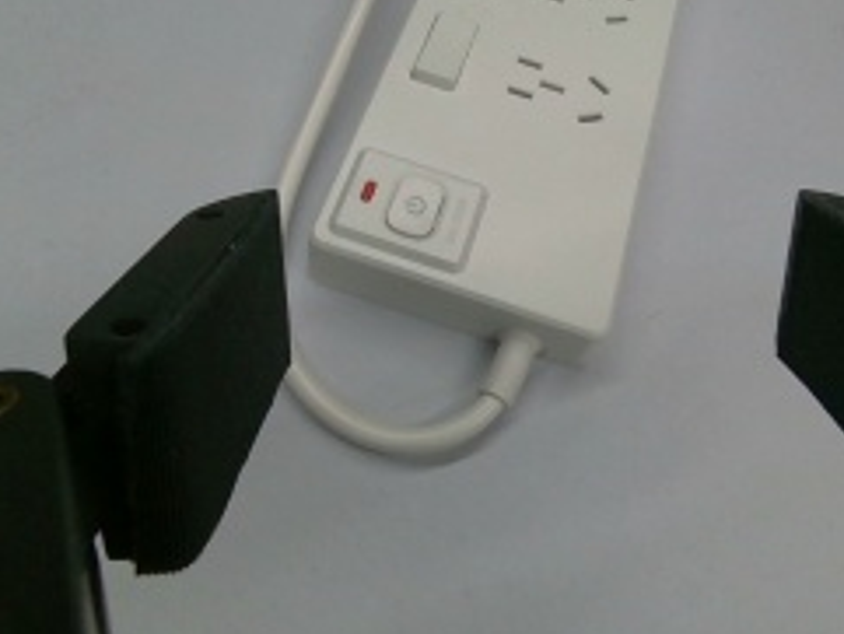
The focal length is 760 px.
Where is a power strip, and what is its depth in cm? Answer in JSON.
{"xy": [474, 225], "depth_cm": 21.2}
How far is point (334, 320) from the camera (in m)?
0.218
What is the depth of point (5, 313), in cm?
20.3
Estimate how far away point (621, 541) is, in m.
0.203
